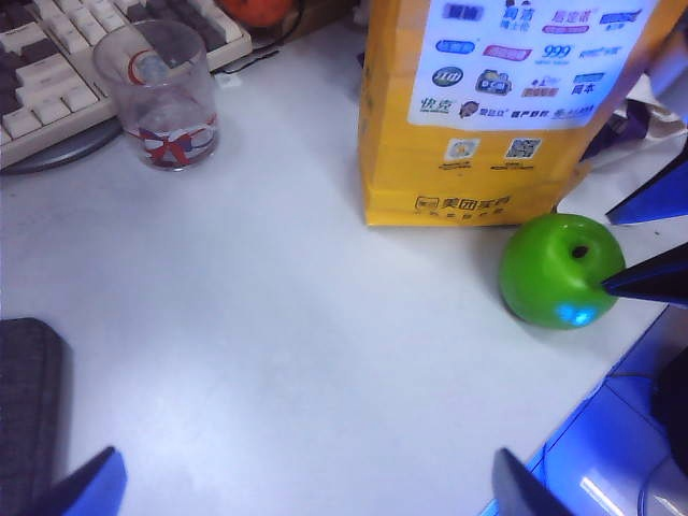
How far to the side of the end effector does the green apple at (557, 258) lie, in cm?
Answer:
13.8 cm to the right
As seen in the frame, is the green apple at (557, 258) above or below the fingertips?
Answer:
above
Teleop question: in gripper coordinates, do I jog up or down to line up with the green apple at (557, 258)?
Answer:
down
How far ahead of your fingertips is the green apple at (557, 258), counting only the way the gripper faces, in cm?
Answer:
21.1 cm
